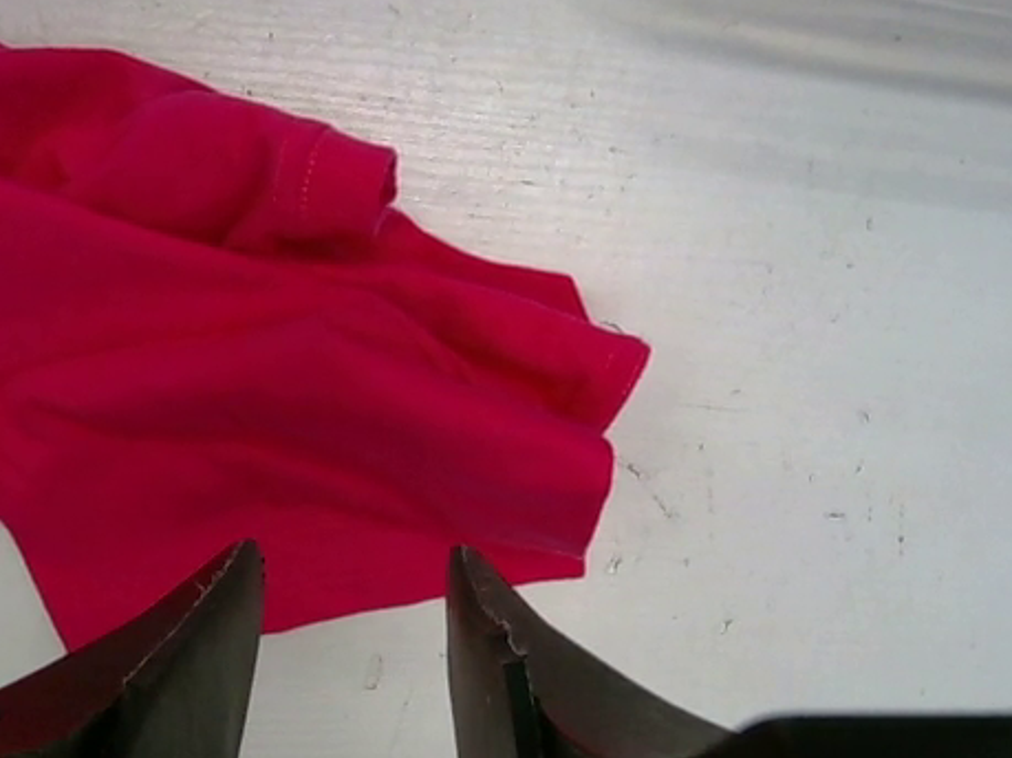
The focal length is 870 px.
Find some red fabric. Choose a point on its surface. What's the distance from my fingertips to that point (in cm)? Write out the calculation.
Where the fingertips would meet: at (352, 567), depth ≈ 14.9 cm
Red fabric: at (95, 302), depth ≈ 25.2 cm
Forward = object depth - fingertip depth = 25.2 - 14.9 = 10.3 cm
Right of the fingertips ≈ -7.9 cm
Down from the fingertips ≈ -6.6 cm
Total distance = √(forward² + right² + down²) = √(10.3² + (-7.9)² + (-6.6)²) = 14.6 cm
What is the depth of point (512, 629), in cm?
10.4
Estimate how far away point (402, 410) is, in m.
0.238
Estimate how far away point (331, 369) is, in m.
0.232
